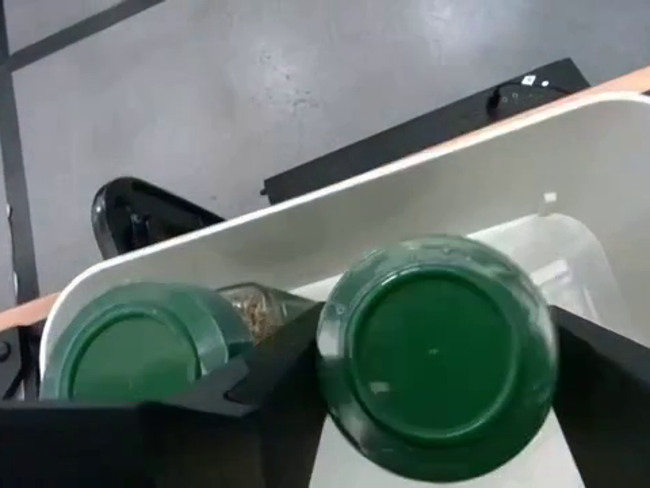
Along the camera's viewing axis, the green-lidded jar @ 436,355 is 7.7 cm out.
